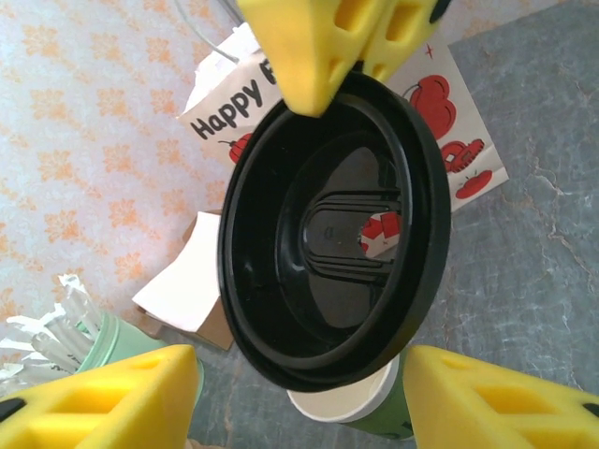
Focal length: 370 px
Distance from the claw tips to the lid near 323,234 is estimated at 48 mm.
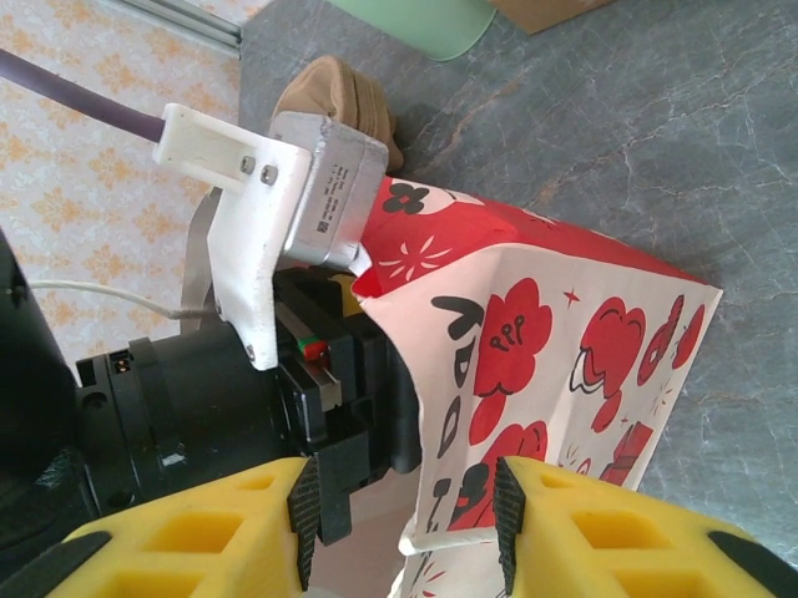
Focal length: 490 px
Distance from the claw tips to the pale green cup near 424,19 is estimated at 399 mm.
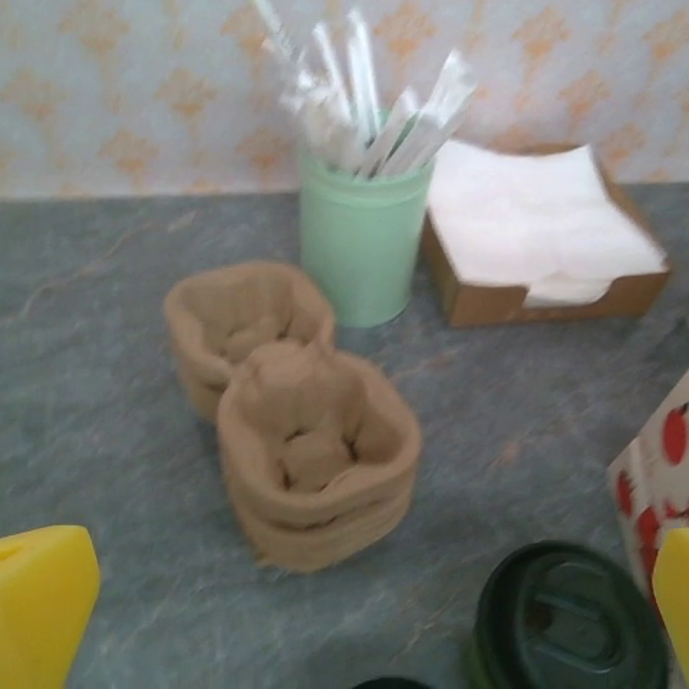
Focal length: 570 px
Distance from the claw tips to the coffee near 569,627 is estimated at 209 mm.
